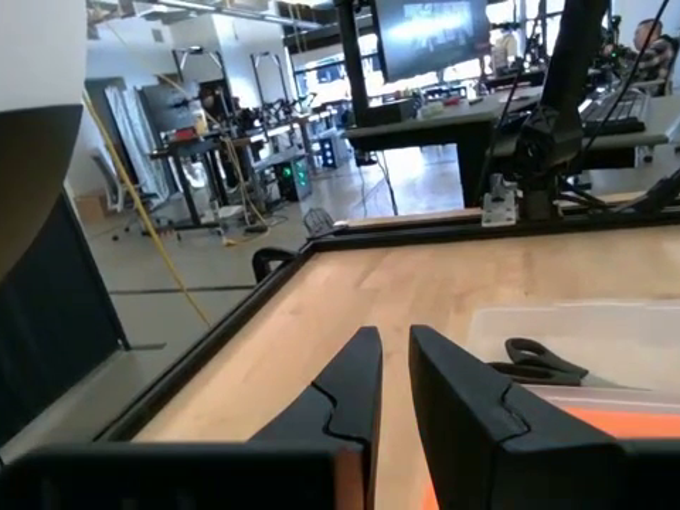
> Which one is more in the foreground, the spot at pixel column 240, row 65 or the spot at pixel column 421, row 282? Format: JSON
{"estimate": "spot at pixel column 421, row 282"}
> Work out how far the spot at pixel column 242, row 194 is from the camera's viewpoint. (Unit: meters) Format: JSON
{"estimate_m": 4.09}
> Let me know the depth of the spot at pixel column 252, row 116. (Unit: meters) Format: JSON
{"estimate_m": 4.27}
